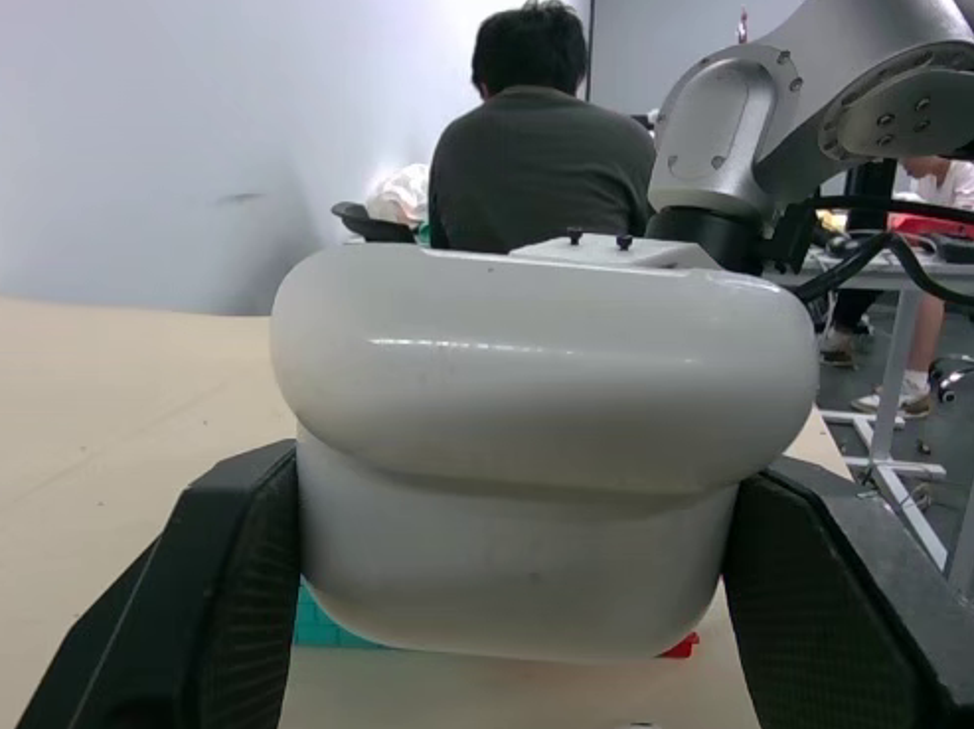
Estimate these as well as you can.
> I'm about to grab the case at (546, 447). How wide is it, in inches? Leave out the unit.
2.1
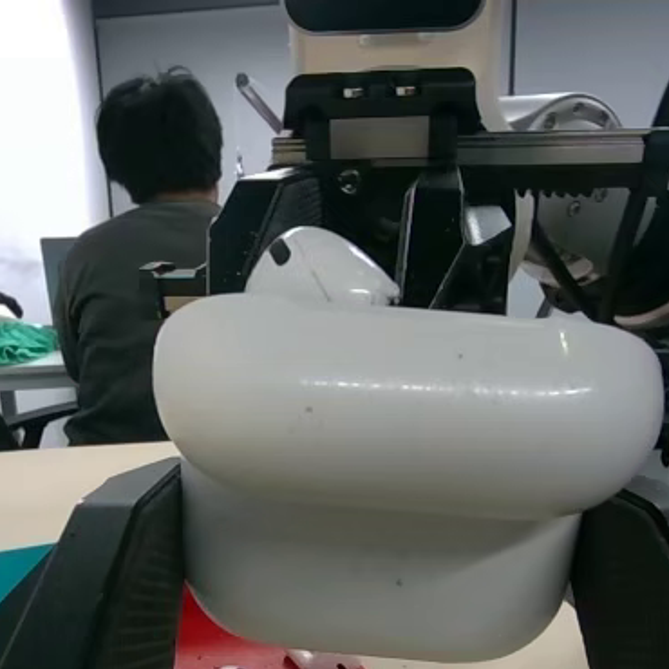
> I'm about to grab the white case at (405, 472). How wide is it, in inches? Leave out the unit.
1.8
